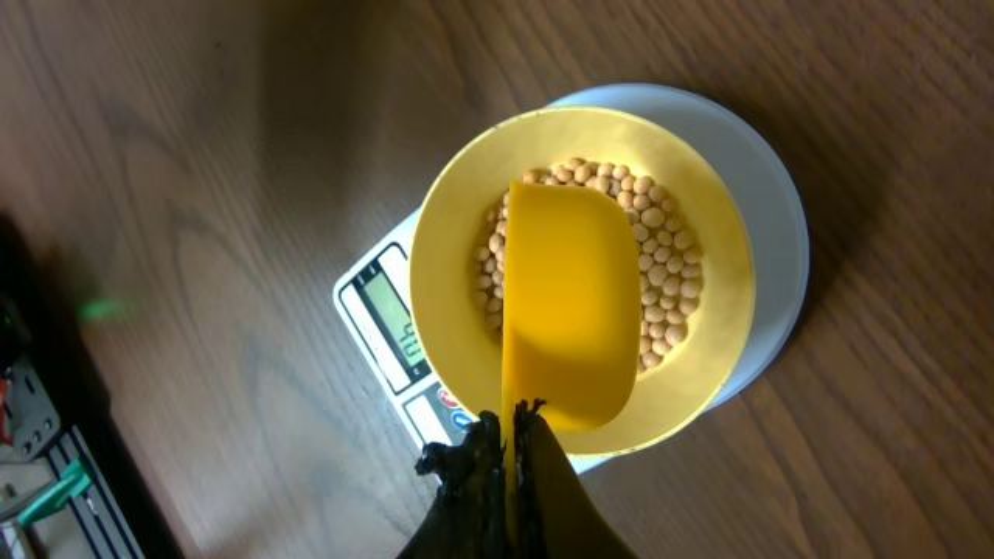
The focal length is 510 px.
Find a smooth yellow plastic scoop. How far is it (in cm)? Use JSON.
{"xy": [570, 264], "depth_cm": 11.3}
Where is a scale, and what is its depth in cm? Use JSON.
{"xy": [370, 294], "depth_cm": 27.5}
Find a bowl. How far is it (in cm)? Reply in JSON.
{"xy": [547, 137], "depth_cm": 18.2}
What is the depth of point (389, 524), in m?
0.305
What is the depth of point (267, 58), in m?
0.309
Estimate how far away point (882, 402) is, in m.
0.209
